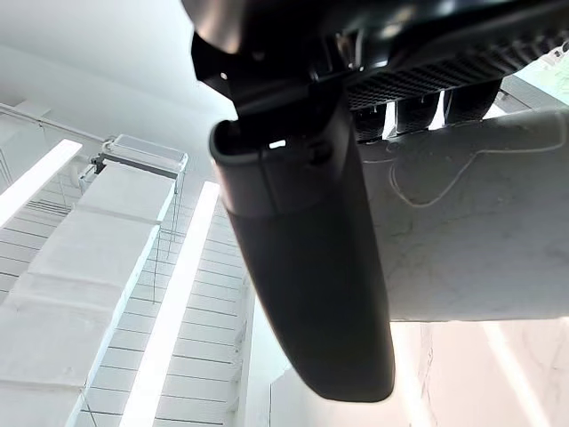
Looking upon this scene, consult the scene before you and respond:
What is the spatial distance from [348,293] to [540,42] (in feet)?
0.223

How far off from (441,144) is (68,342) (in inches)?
64.91

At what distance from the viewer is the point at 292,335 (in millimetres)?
67

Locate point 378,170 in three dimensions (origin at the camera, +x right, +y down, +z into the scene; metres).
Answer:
(0.027, -0.014, 0.081)

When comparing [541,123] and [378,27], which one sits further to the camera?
[541,123]

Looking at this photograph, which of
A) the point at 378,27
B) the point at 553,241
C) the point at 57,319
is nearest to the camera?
the point at 378,27

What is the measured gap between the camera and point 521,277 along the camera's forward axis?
0.072 meters

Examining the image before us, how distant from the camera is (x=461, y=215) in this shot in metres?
0.074

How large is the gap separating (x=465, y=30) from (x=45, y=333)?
1706mm

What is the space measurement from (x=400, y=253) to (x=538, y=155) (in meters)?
0.044

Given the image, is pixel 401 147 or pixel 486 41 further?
pixel 401 147

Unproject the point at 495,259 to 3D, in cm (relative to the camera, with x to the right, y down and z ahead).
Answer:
(5.5, 1.1, 7.2)

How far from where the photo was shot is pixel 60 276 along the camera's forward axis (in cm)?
135.2

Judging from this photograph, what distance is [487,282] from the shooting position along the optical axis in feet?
0.240

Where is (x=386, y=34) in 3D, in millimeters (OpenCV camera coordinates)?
(17, -33, 48)

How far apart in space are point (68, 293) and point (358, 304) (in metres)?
1.721

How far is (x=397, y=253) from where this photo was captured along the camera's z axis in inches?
3.04

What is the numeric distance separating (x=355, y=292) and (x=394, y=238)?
0.081 ft

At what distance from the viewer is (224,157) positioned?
0.163 ft

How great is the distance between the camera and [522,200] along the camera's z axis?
72 millimetres

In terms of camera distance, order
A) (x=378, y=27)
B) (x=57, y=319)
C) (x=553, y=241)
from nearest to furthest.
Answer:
(x=378, y=27), (x=553, y=241), (x=57, y=319)

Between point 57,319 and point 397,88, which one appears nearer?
point 397,88

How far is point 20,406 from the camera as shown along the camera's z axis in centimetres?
101.8
